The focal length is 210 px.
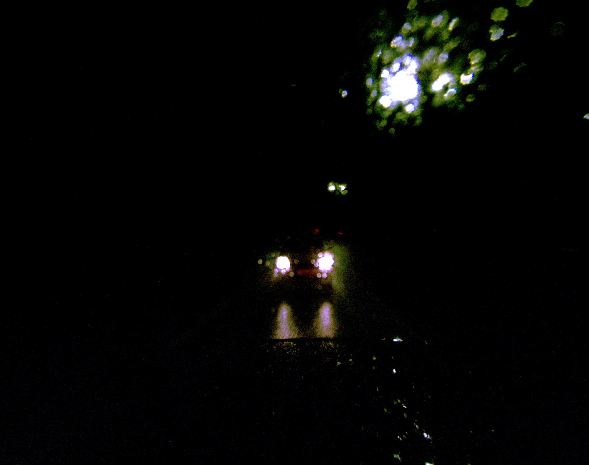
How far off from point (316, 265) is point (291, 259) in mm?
767

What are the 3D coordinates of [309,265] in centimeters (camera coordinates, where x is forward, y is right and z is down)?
(548, 36, 83)

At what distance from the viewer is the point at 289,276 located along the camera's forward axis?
558 centimetres

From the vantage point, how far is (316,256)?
19.7 feet

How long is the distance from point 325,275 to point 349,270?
10.9 ft

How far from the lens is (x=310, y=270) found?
212 inches

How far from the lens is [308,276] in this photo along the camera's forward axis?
537cm

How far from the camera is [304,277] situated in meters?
5.37

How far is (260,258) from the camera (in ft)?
43.4

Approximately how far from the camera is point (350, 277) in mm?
7218

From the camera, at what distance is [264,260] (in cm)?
1240

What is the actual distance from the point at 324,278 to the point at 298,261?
0.81 m

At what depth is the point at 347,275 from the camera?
24.6ft

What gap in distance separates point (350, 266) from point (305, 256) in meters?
4.73

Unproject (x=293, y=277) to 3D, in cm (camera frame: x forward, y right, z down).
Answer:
(530, -7, 110)

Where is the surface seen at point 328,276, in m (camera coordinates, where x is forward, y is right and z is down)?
(5.42, 0.85, 1.08)
